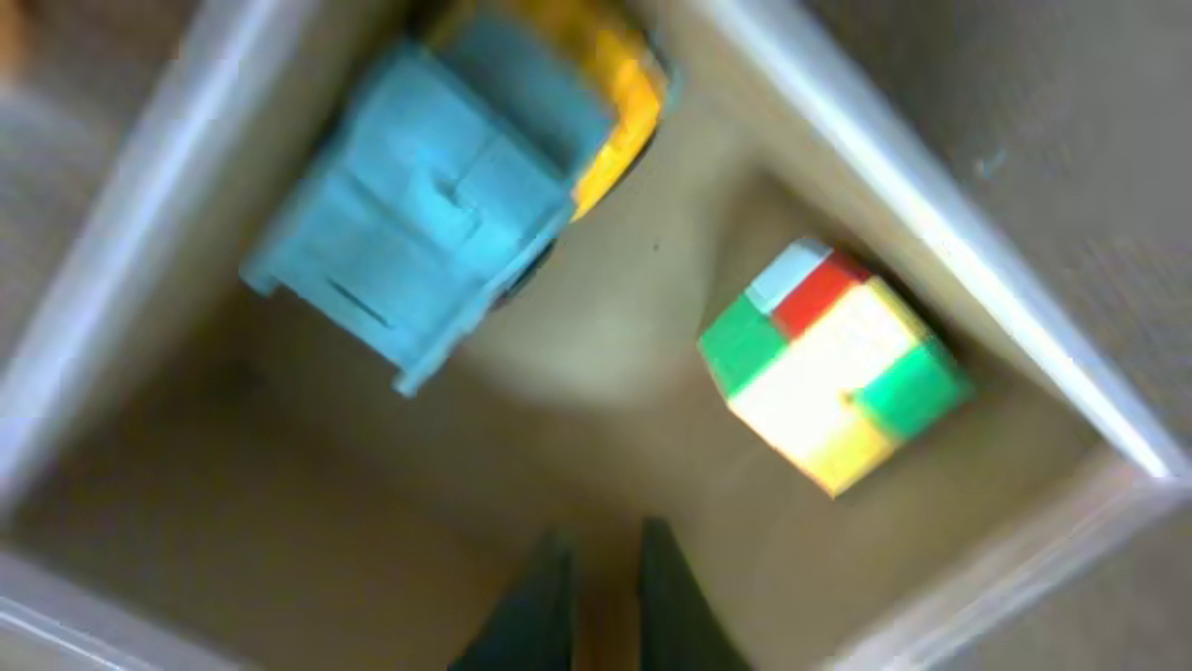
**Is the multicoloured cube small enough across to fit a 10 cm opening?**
yes

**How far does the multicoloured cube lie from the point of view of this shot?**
16.3 cm

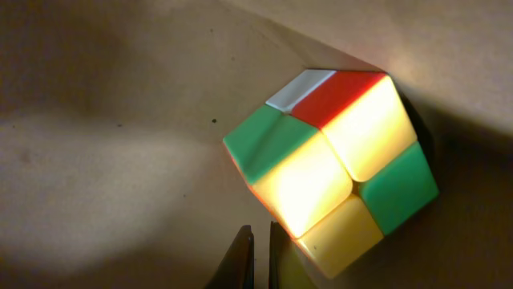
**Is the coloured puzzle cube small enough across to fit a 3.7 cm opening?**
no

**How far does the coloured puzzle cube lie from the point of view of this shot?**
9.1 cm

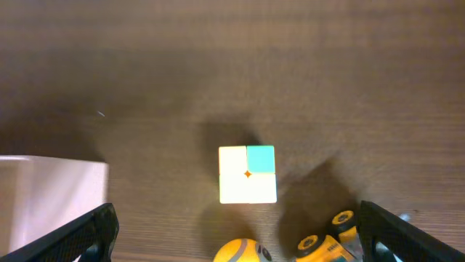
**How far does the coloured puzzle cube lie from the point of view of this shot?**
20.9 cm

